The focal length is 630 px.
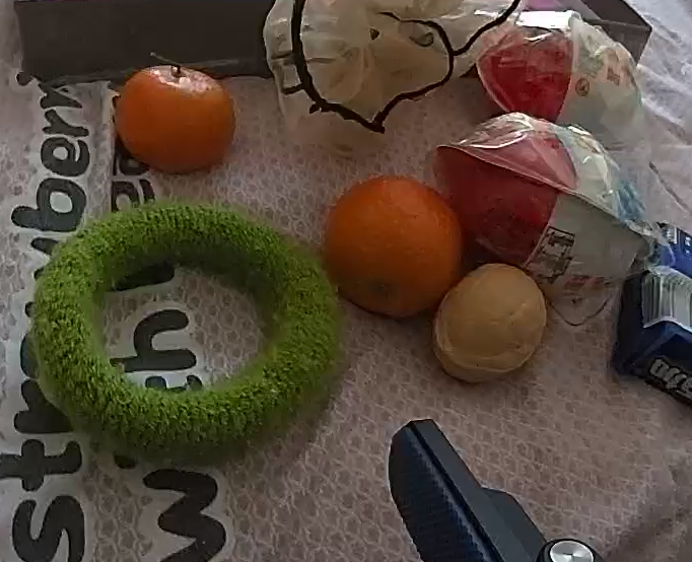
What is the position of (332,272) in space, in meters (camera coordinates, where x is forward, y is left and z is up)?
(0.175, 0.004, 0.002)

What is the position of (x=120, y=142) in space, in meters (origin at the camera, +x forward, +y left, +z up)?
(0.190, 0.072, 0.045)

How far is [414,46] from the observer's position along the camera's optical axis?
0.201 m

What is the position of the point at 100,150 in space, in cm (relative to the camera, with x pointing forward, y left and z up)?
(18.4, 7.6, 4.2)

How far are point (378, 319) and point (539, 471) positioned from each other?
0.062 meters

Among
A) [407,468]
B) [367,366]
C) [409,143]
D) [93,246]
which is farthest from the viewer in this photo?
[409,143]

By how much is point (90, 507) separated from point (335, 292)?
0.263 ft

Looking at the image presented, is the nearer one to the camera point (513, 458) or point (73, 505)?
point (73, 505)

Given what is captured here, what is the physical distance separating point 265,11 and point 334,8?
0.219 ft

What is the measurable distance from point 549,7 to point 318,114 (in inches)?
9.29

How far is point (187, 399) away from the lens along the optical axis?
0.128 m

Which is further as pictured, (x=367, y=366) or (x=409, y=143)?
(x=409, y=143)

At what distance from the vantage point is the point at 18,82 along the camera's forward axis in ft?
0.642

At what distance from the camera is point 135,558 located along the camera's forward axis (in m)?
0.121

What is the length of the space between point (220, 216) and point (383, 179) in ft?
0.152

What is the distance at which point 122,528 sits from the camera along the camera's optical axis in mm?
124

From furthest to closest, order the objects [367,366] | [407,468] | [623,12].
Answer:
[623,12] → [367,366] → [407,468]

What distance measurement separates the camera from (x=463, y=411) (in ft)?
0.537

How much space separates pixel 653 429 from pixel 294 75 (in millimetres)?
148

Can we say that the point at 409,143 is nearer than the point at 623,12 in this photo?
Yes

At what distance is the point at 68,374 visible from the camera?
0.121 meters

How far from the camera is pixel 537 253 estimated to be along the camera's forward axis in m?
0.169

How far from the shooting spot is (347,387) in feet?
0.525
